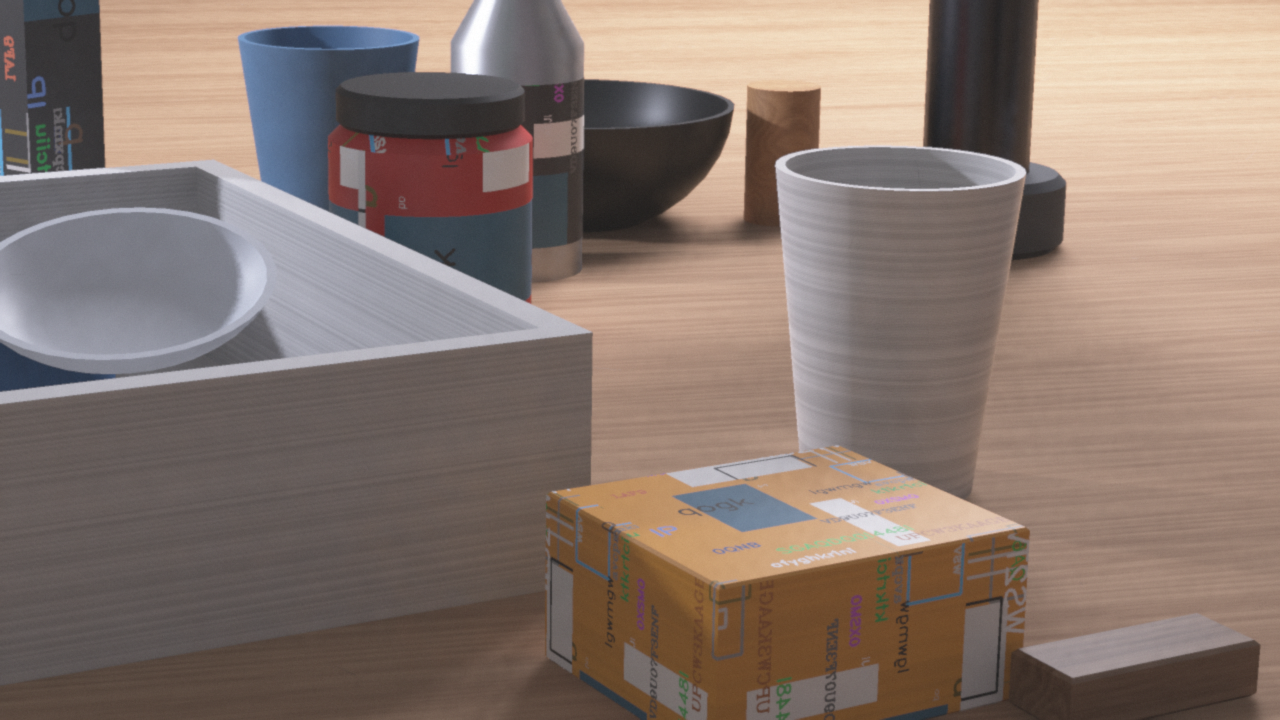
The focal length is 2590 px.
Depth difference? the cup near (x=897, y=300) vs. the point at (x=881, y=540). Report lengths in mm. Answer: 150 millimetres
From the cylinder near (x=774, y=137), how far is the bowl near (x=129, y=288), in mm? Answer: 491 millimetres
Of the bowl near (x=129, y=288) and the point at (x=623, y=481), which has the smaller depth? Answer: the point at (x=623, y=481)
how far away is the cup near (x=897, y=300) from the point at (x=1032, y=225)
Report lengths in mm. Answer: 400 millimetres
